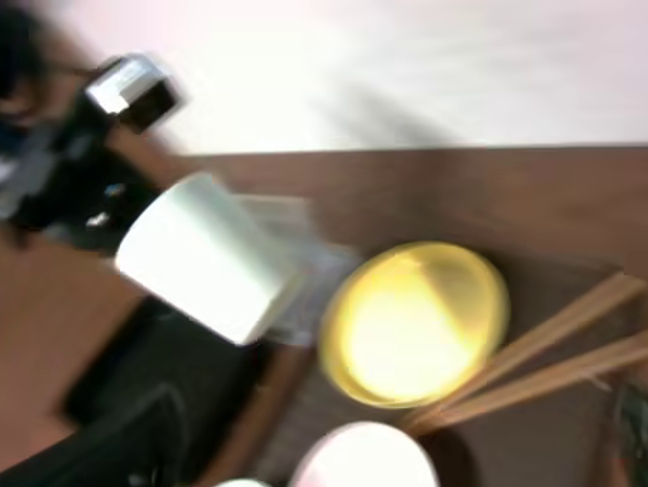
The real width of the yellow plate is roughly 0.18m.
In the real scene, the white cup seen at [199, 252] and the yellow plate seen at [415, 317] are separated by 0.27m, point to point.
